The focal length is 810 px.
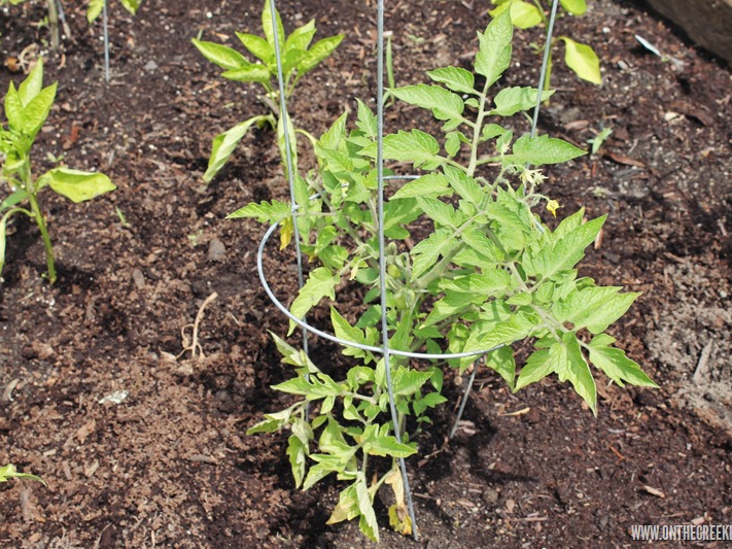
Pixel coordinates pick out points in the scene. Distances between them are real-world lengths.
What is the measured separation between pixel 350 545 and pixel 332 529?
0.07m

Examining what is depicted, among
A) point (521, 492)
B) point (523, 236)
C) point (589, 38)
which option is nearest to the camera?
point (523, 236)

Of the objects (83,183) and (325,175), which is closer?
(325,175)

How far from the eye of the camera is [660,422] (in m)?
2.50

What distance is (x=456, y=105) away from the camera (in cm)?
172

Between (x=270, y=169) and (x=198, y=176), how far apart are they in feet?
0.90

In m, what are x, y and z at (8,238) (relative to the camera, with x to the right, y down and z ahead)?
(-1.28, -0.13, 2.92)

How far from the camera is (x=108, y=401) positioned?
100.0 inches

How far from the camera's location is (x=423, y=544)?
225cm

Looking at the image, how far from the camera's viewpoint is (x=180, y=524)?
2283mm

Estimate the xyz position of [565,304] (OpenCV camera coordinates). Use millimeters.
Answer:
(405, 61, 1631)

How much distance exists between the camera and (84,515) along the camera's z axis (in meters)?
2.31

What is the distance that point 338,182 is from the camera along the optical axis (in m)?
1.98

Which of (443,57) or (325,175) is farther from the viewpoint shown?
(443,57)

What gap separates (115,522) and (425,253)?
1.29 meters

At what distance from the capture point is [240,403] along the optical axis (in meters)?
2.54

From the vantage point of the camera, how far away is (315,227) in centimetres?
207

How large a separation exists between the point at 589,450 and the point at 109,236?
179cm

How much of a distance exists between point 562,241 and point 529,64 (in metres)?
2.01

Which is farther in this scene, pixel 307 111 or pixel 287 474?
pixel 307 111

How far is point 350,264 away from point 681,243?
1582 millimetres

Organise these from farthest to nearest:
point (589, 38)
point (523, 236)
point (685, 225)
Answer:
point (589, 38) → point (685, 225) → point (523, 236)

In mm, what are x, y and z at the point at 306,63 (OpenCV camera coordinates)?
(-199, -705, 2703)
